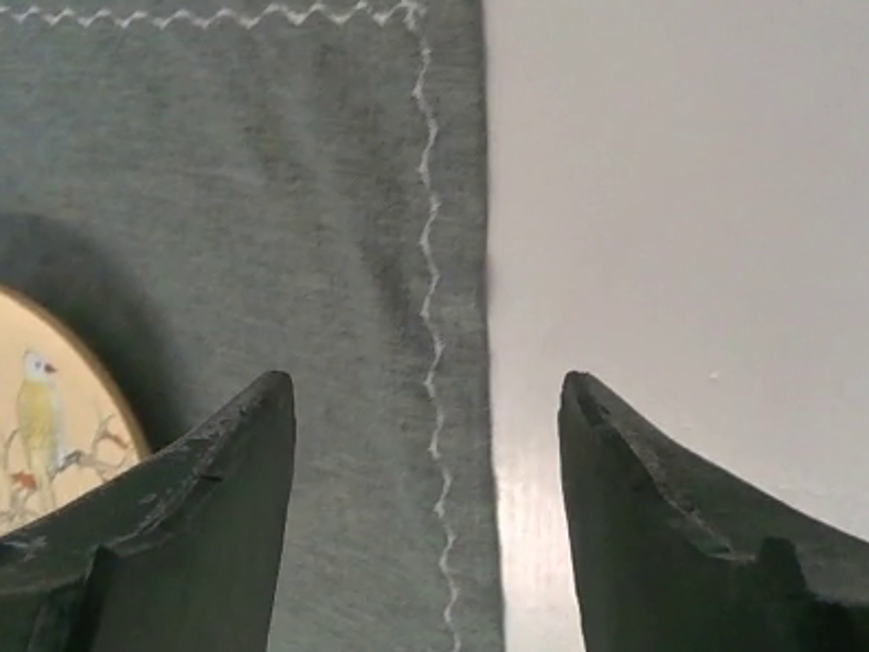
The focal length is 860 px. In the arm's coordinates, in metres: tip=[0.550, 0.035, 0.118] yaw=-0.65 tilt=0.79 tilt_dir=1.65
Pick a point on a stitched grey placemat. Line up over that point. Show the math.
Stitched grey placemat: at (216, 156)
Going straight down, the gripper lands at: (635, 250)
Gap right in the picture ≈ -0.156 m
Gap up in the picture ≈ 0.009 m
Picture right, in the arm's axes = (cos(yaw), sin(yaw)) = (cos(-0.65), sin(-0.65)) = (0.796, -0.605)
Picture up, in the arm's axes = (-sin(yaw), cos(yaw)) = (0.605, 0.796)
Move = gap right * picture right + gap up * picture up = -0.156 * (0.796, -0.605) + 0.009 * (0.605, 0.796) = (-0.119, 0.102) m
Goal = tip + move = (0.550, 0.035) + (-0.119, 0.102) = (0.431, 0.137) m
Distance to move = sqrt((-0.119)^2 + 0.102^2) = 0.157 m
Lined up before the move (within 0.02 m)? 0.157 >= 0.02, so no
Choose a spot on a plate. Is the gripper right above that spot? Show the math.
Plate: at (20, 422)
Going straight down, the gripper lands at: (635, 250)
Gap right in the picture ≈ -0.303 m
Gap up in the picture ≈ -0.136 m
Picture right, in the arm's axes = (cos(yaw), sin(yaw)) = (cos(-0.65), sin(-0.65)) = (0.796, -0.605)
Picture up, in the arm's axes = (-sin(yaw), cos(yaw)) = (0.605, 0.796)
Move = gap right * picture right + gap up * picture up = -0.303 * (0.796, -0.605) + (-0.136) * (0.605, 0.796) = (-0.323, 0.075) m
Goal = tip + move = (0.550, 0.035) + (-0.323, 0.075) = (0.227, 0.110) m
Distance to move = sqrt((-0.323)^2 + 0.075^2) = 0.332 m
Lined up (within 0.02 m)? 0.332 >= 0.02, so no
